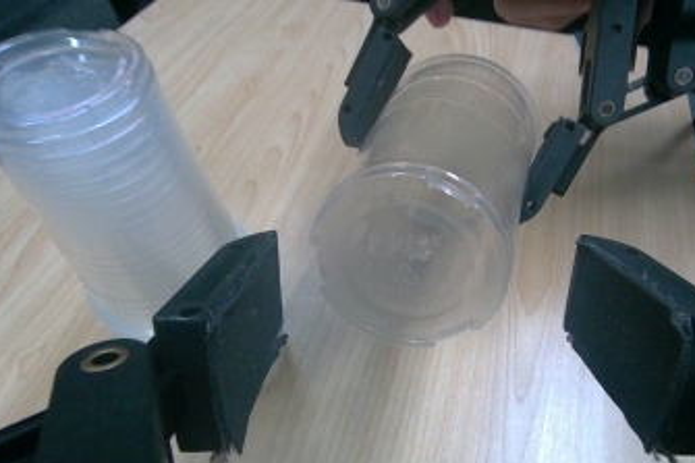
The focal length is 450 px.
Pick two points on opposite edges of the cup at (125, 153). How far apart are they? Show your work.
True span ≈ 4.9 cm
Edge pixels: (40, 213), (175, 119)
Apparent span = √((175 - 40)² + (213 - 119)²) = 165 px
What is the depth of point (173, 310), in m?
0.070
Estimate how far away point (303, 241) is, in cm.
32.3
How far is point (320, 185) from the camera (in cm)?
35.7
